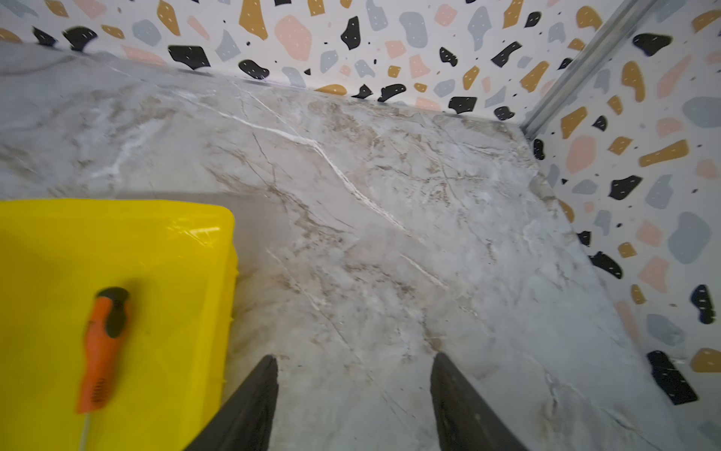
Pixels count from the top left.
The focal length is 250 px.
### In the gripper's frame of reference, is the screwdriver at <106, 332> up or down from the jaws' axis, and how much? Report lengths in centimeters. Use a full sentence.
The up/down move of the end effector in its own frame that lines it up with the screwdriver at <106, 332> is 7.0 centimeters down.

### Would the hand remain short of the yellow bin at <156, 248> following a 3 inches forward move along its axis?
Yes

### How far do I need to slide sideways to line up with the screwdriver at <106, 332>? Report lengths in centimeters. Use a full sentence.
Measured left/right from the fingertips, the screwdriver at <106, 332> sits 18.8 centimeters left.

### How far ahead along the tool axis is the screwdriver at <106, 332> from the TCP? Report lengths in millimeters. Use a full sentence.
Depth-wise, along the approach, the screwdriver at <106, 332> lies in front of the fingers by 77 millimeters.

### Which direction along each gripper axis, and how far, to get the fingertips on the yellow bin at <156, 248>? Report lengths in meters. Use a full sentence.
The fingertips will meet the yellow bin at <156, 248> after a gripper-frame move of 0.184 meters left, 0.039 meters down and 0.142 meters forward.

